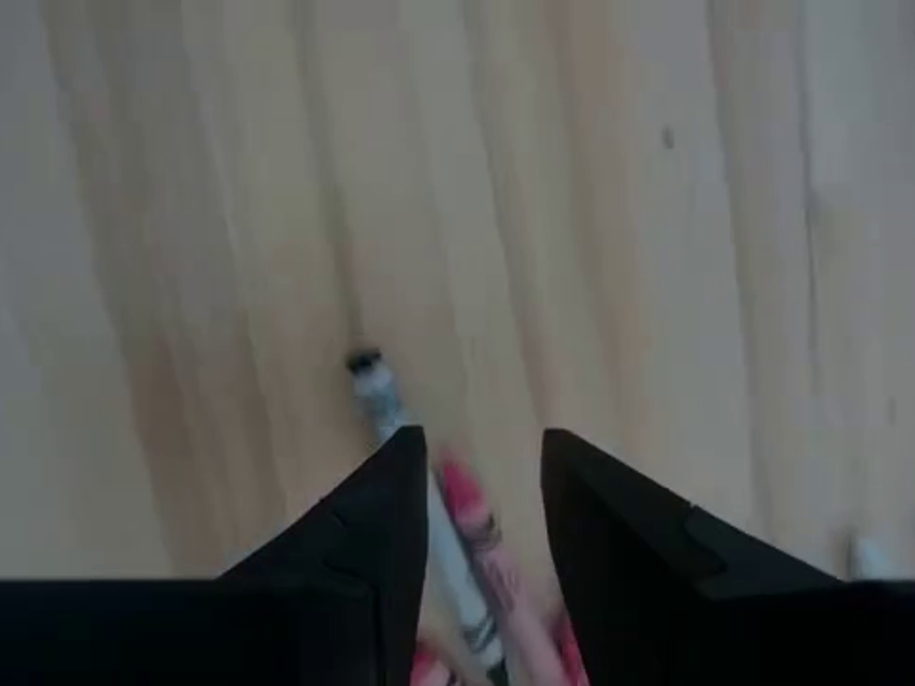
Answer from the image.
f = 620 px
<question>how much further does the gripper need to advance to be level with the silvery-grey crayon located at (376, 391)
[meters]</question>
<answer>0.033m</answer>
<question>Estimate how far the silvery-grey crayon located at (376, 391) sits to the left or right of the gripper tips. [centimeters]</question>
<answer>left: 2.2cm</answer>
